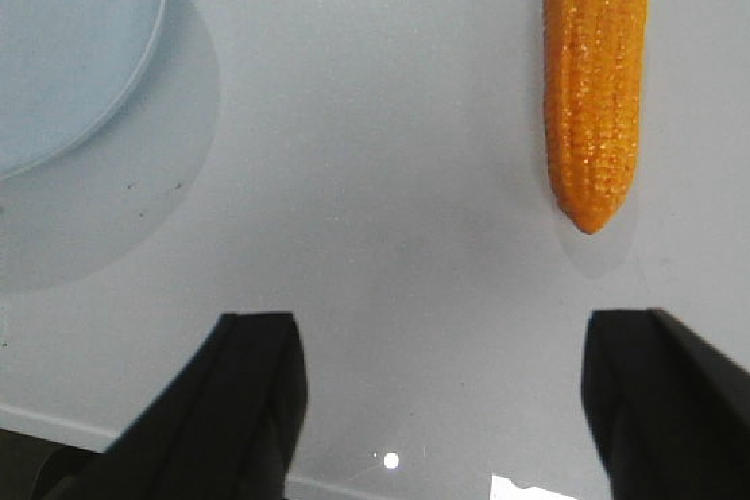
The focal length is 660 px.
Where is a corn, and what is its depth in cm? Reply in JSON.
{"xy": [595, 4], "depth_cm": 29.1}
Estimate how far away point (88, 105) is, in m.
0.328
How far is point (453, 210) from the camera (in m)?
0.314
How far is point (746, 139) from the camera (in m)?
0.319
